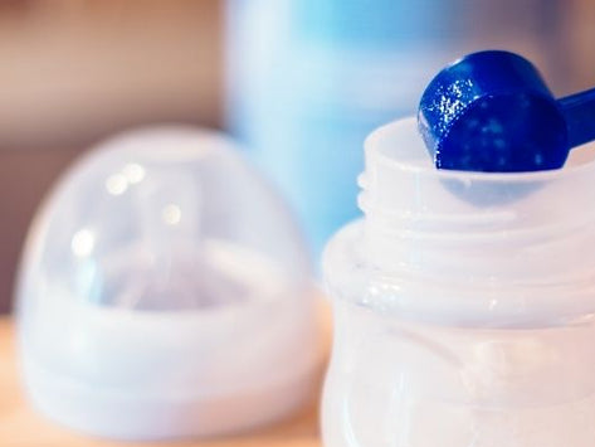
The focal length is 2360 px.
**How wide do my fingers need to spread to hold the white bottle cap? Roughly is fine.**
Something like 7 cm.

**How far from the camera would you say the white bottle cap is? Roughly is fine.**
Depth: 52 cm.

